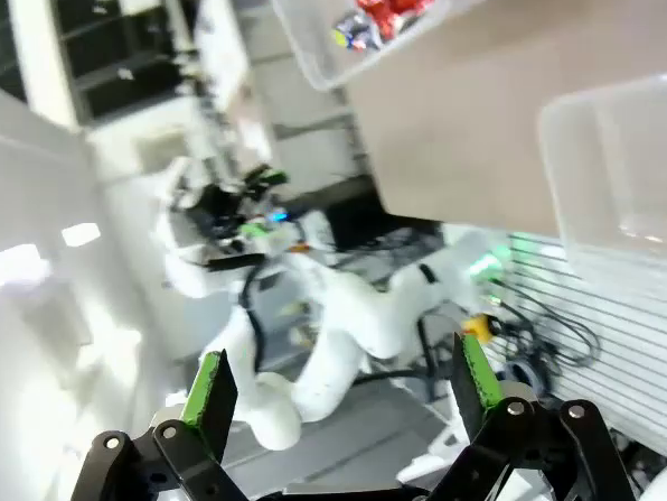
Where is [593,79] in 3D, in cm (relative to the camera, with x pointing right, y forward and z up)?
(31.2, 38.9, 20.6)

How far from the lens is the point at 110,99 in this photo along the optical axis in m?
4.594

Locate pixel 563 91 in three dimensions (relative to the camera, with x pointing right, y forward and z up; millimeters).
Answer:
(296, 441, 206)

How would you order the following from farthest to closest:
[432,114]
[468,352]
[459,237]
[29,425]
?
[29,425], [459,237], [432,114], [468,352]

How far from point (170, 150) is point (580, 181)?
5375 millimetres

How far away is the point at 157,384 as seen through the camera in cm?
401.9

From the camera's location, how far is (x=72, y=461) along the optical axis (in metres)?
1.884

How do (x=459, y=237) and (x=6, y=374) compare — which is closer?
(x=459, y=237)

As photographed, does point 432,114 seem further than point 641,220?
Yes

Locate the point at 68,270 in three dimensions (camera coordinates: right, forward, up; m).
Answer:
(-2.387, 3.147, -0.172)

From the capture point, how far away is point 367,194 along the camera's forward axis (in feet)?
6.522

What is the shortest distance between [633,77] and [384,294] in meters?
0.652

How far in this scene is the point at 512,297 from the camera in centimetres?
90.8

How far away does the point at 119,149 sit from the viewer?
4.800 m

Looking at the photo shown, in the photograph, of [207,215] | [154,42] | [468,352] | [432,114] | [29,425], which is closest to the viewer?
[468,352]

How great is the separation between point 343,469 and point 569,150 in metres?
3.829

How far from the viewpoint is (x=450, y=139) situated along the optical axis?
2.311 feet

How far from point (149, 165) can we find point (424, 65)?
5.123 m

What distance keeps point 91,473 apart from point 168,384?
4.962 meters

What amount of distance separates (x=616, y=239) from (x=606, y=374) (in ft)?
1.352

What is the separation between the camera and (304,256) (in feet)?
7.367

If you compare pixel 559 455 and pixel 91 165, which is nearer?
pixel 559 455

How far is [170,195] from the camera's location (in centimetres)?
61.0
